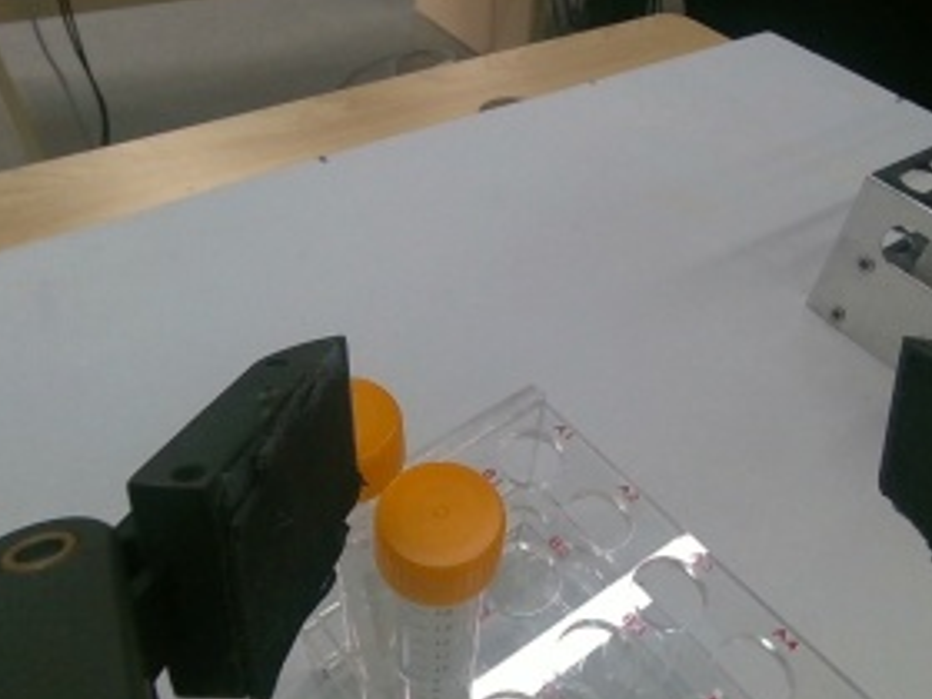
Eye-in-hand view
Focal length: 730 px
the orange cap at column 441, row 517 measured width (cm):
1.9
